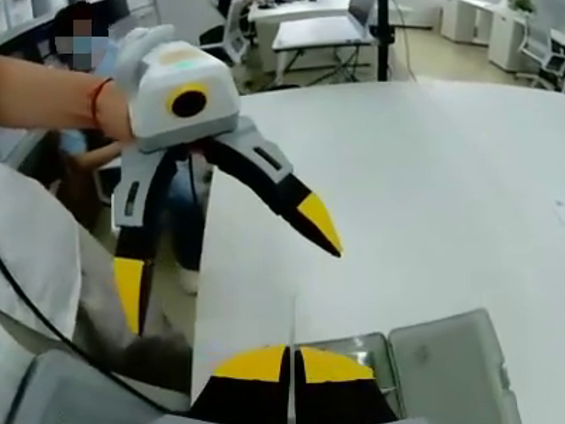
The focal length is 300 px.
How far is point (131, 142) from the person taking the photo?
208 mm

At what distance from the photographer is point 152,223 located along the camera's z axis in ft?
0.624

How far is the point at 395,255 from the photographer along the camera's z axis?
345 millimetres

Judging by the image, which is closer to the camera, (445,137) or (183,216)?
(445,137)

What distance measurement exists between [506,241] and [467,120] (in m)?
0.336

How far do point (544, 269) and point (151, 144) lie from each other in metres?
0.474

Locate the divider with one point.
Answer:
(292, 319)

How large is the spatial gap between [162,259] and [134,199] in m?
1.245

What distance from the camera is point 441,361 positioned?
22.6 centimetres

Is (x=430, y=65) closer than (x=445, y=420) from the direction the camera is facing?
No

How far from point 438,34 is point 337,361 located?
5291 millimetres

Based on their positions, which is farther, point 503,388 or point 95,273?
point 95,273

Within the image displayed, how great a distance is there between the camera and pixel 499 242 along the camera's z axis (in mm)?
329

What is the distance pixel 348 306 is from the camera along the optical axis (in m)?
0.308

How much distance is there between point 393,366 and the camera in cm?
22.1

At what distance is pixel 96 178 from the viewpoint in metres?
1.045

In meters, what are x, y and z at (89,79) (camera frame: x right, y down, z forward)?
(-0.198, -0.135, 0.236)

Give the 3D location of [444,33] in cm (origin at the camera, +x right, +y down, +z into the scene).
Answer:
(248.2, -279.8, 351.5)
